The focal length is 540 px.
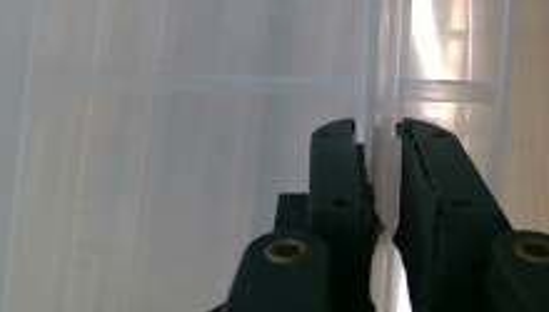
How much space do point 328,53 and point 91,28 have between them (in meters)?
0.104

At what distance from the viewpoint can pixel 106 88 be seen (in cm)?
22.8

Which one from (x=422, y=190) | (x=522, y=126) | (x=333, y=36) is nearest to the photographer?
(x=422, y=190)

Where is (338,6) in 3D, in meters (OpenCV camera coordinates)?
(0.023, -0.054, 0.191)

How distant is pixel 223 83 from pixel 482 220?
0.483 ft

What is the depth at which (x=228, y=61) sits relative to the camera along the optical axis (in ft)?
0.688

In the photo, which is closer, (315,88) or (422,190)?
(422,190)

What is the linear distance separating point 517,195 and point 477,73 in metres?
0.060

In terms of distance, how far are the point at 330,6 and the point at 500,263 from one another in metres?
0.141

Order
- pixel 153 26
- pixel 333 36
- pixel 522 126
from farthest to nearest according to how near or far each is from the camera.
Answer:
pixel 522 126 → pixel 153 26 → pixel 333 36

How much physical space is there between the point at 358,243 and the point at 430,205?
0.045 ft

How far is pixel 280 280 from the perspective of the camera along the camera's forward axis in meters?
0.069

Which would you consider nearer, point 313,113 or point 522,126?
point 313,113

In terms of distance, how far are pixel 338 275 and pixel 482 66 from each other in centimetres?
19.7

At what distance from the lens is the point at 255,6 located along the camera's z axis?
206 millimetres

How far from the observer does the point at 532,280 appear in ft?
0.214

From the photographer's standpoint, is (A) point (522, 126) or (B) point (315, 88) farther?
(A) point (522, 126)

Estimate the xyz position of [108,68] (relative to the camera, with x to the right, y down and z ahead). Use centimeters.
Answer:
(-6.8, -3.6, 22.8)

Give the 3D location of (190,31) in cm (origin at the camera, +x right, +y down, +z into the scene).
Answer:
(-3.3, -5.0, 21.7)

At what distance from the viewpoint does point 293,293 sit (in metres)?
0.066

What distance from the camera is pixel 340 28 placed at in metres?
0.191

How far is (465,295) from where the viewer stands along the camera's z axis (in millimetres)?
79

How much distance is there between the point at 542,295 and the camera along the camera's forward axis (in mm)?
62
